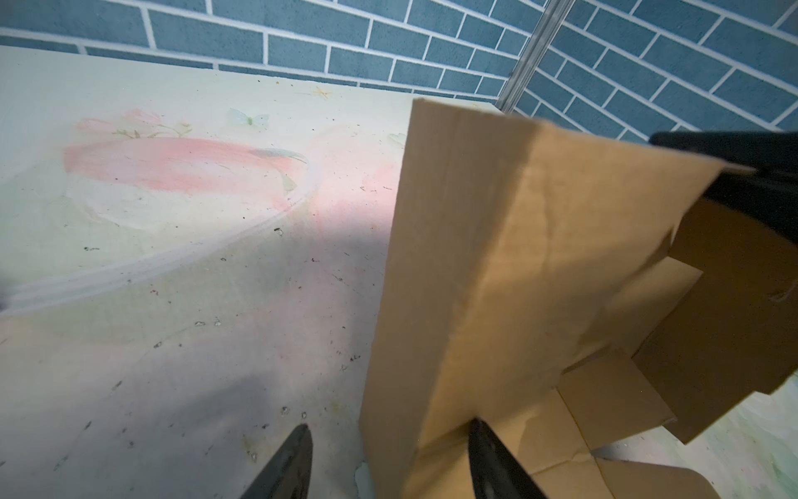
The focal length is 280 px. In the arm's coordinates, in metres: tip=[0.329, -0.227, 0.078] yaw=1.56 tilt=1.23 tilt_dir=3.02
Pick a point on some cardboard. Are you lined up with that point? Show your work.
Cardboard: at (536, 213)
Where the gripper would land if it went straight down: (342, 476)
Gap right in the image ≈ 0.008 m
Gap up in the image ≈ 0.019 m
Image right, in the arm's axes = (cos(yaw), sin(yaw)) = (cos(1.56), sin(1.56)) = (0.011, 1.000)
Image up, in the arm's axes = (-sin(yaw), cos(yaw)) = (-1.000, 0.011)
Move = gap right * image right + gap up * image up = 0.008 * (0.011, 1.000) + 0.019 * (-1.000, 0.011) = (-0.019, 0.008) m
Goal = tip + move = (0.329, -0.227) + (-0.019, 0.008) = (0.310, -0.219) m
Distance to move = sqrt((-0.019)^2 + 0.008^2) = 0.021 m
Lined up (within 0.02 m)? 0.021 >= 0.02, so no
